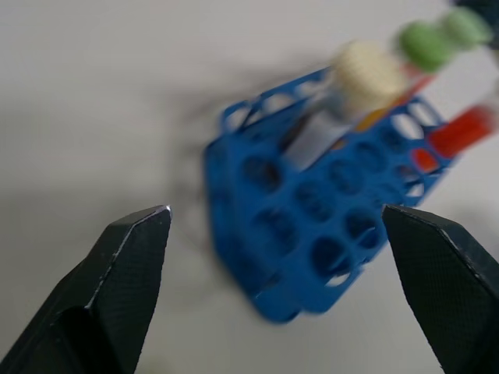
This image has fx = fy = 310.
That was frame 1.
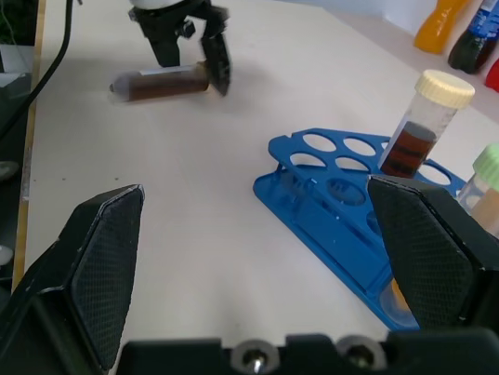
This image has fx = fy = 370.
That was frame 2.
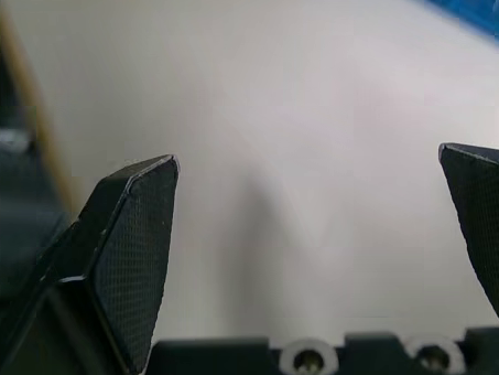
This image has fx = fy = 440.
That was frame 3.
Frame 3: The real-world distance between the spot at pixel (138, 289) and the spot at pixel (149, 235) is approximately 1.1 cm.
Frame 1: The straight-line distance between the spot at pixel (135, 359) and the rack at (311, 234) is 12.8 cm.
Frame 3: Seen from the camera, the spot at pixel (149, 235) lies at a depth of 8.5 cm.
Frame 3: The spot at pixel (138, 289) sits 7.7 cm from the camera.
